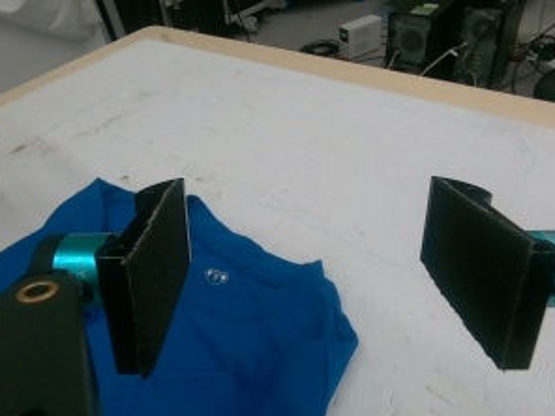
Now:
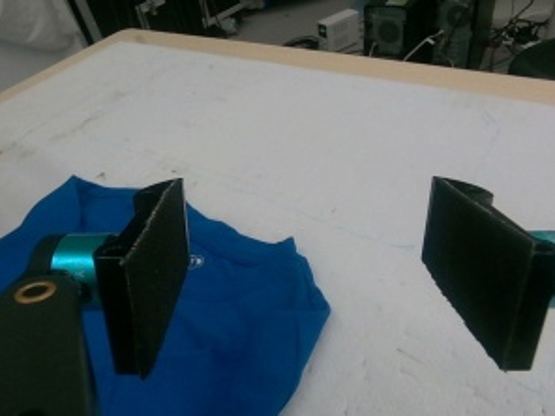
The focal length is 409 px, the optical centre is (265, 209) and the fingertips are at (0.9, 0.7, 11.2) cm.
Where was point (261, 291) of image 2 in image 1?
[287, 315]
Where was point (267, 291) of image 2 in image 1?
[293, 315]
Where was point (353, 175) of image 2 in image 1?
[382, 197]
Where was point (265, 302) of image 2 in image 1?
[291, 327]
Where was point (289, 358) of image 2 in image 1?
[316, 390]
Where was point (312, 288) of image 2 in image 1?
[340, 315]
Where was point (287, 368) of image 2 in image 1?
[314, 400]
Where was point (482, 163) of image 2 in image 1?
[517, 194]
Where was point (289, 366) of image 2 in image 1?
[316, 398]
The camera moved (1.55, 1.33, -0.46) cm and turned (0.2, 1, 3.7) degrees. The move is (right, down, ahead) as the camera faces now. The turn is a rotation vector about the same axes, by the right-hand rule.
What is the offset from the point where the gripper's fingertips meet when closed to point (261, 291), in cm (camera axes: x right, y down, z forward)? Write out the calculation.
Same point in image 1: (287, 315)
Lens distortion: small
Without the rotation = (287, 315) rotated by (-0.2, -1, -3.7) degrees = (287, 315)
Shift in x = 287 - 261 = 26 px
Pixels from centre = 287 - 265 = 22 px
Depth = (focal length × move right - pixels from centre × move ahead) / shift = (409 × 1.55 - 22 × (-0.46)) / 26 = (633.95 - (-10.12)) / 26 = 644.07 / 26 = 24.8 cm
Right of the camera = (x - centre x) × depth / focal length = (261 - 265) × 24.8 / 409 = -0.2 cm
Down from the camera = (y - centre y) × depth / focal length = (291 - 209) × 24.8 / 409 = 5.0 cm
Offset = (right, down, depth) - fingertips = (-0.2, 5.0, 24.8) - (0.9, 0.7, 11.2) = (-1.1, 4.3, 13.6) cm
Between the fingers? no
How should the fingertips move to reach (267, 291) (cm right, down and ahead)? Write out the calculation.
Same point in image 1: (293, 315)
Lens distortion: small
Without the rotation = (293, 315) rotated by (-0.2, -1, -3.7) degrees = (293, 315)
Shift in x = 293 - 267 = 26 px
Pixels from centre = 293 - 265 = 28 px
Depth = (focal length × move right - pixels from centre × move ahead) / shift = (409 × 1.55 - 28 × (-0.46)) / 26 = (633.95 - (-12.88)) / 26 = 646.83 / 26 = 24.9 cm
Right of the camera = (x - centre x) × depth / focal length = (267 - 265) × 24.9 / 409 = 0.1 cm
Down from the camera = (y - centre y) × depth / focal length = (291 - 209) × 24.9 / 409 = 5.0 cm
Offset = (right, down, depth) - fingertips = (0.1, 5.0, 24.9) - (0.9, 0.7, 11.2) = (-0.8, 4.3, 13.7) cm
Between the fingers? no
